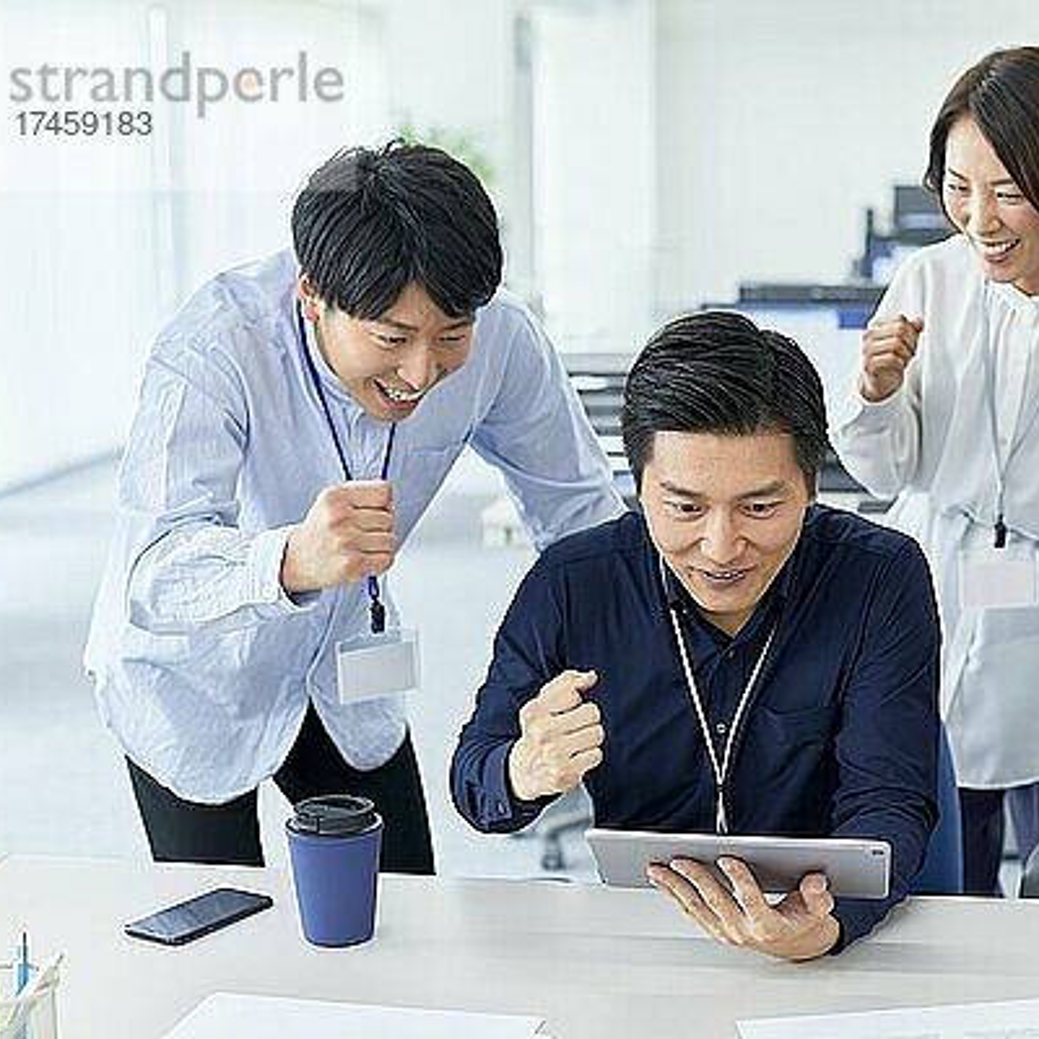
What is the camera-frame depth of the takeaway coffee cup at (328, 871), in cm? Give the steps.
Opposite edges: (333, 795), (333, 948)
Physical span across the line of sight: about 14.3 cm
Span in the image = 948 - 795 = 153 px
Focal length: about 2060 px
Depth = focal length * physical span / span in the image = 2060 * 14.3 / 153 = 192.5 cm
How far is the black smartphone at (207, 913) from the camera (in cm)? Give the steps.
Opposite edges: (141, 940), (262, 893)
Physical span across the line of sight: about 12.6 cm
Span in the image = sqrt((262 - 141)^2 + (940 - 893)^2) = 130 px
Depth = focal length * physical span / span in the image = 2060 * 12.6 / 130 = 199.7 cm
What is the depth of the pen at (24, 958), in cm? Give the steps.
Opposite edges: (23, 930), (21, 991)
Physical span across the line of sight: about 4.8 cm
Span in the image = sqrt((23 - 21)^2 + (991 - 930)^2) = 61 px
Depth = focal length * physical span / span in the image = 2060 * 4.8 / 61 = 162.1 cm
